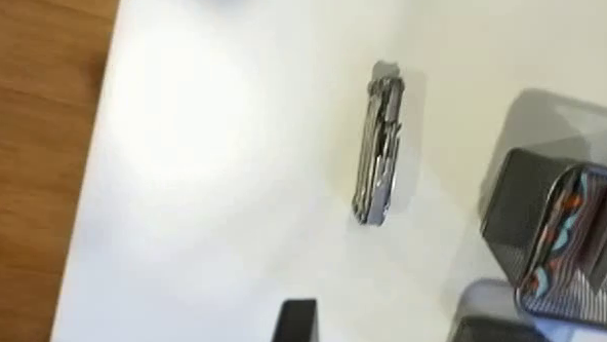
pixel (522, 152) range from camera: 52 centimeters
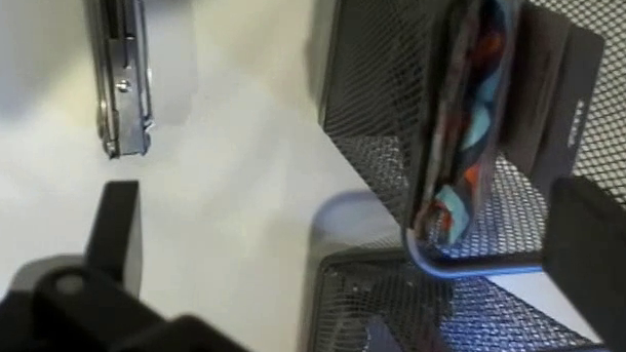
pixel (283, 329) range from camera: 38 centimeters
